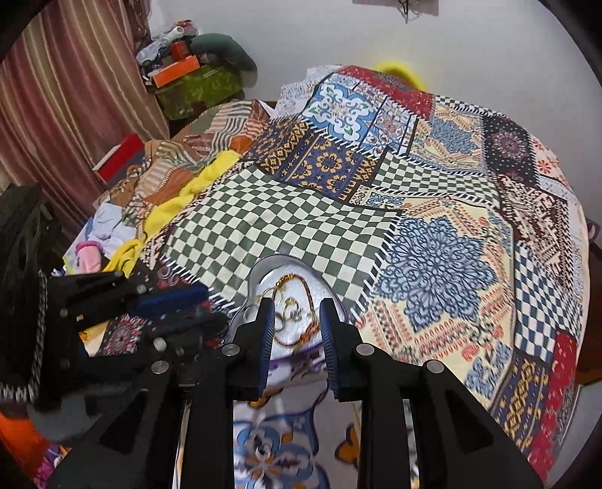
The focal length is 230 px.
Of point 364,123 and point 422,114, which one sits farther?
point 422,114

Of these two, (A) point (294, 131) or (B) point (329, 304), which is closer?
(B) point (329, 304)

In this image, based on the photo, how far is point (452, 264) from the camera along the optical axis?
201mm

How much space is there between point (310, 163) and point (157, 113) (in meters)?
1.576

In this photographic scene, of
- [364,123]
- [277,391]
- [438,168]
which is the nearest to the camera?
[277,391]

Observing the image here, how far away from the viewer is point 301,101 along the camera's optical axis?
404 mm

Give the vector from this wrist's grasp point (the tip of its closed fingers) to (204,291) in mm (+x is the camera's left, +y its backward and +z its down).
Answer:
(65, -27, -6)

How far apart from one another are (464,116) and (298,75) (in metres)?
1.097

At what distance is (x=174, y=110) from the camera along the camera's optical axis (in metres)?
1.230

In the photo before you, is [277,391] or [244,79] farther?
[244,79]

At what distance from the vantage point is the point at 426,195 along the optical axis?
279mm

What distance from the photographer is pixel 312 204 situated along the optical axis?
30.4 cm

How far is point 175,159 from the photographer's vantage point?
0.721 meters

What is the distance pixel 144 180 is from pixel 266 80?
43.93 inches

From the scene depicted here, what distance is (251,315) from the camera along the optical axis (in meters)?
0.200

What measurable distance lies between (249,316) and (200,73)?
4.848 ft

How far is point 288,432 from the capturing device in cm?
13.0

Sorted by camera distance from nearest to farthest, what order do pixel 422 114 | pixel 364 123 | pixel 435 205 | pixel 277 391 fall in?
pixel 277 391, pixel 435 205, pixel 364 123, pixel 422 114

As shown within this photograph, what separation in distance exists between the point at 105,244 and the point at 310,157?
0.645 meters

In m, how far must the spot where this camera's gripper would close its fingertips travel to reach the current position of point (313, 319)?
0.069

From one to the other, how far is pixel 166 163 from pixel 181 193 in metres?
0.420

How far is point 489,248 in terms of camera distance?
0.617ft

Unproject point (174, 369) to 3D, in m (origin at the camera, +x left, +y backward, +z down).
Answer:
(0.042, -0.066, 0.043)

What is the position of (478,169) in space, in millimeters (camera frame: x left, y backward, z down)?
(-334, -303, -144)

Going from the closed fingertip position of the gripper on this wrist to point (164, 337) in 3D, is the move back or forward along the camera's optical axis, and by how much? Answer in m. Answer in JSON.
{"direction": "back", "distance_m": 0.019}

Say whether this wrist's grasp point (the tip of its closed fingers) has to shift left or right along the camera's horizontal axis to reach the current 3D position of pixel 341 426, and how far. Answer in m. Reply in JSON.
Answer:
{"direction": "right", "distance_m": 0.033}

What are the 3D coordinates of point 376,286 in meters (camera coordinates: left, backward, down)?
(-0.079, -0.211, 0.036)
